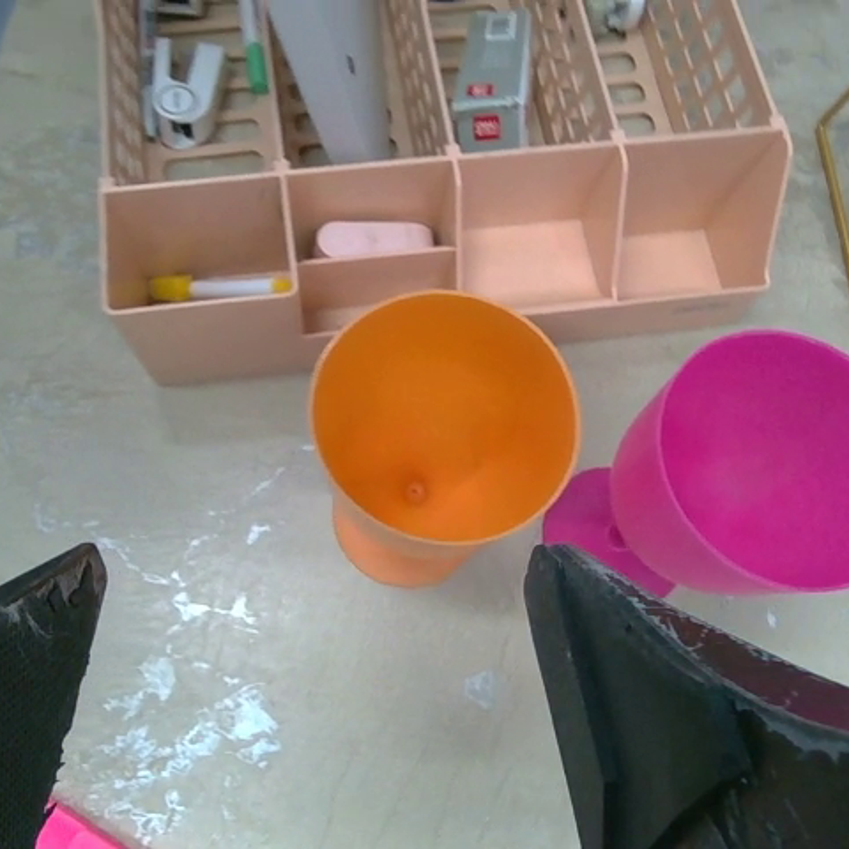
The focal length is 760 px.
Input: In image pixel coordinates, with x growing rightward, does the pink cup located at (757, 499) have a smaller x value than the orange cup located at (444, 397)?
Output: no
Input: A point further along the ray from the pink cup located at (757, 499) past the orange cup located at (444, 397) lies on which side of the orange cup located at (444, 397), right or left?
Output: left
